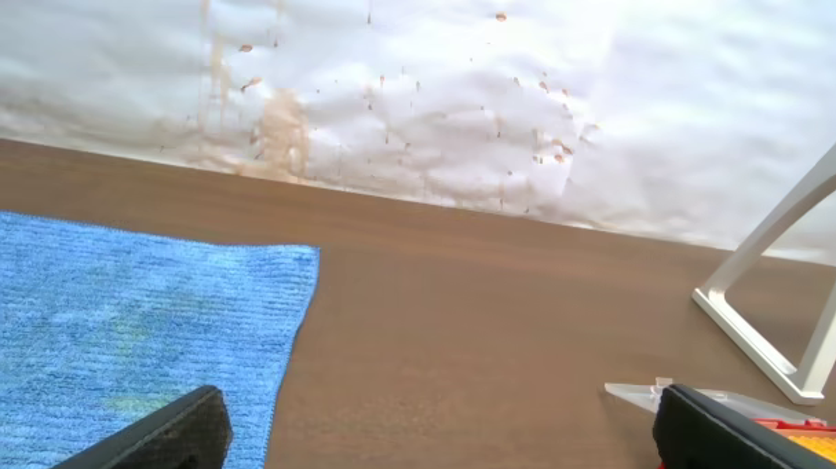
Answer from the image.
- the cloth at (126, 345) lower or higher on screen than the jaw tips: higher
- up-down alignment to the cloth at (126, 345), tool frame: down: 4.8 inches
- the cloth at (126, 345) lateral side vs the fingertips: left
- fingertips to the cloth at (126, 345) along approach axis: 6.2 inches
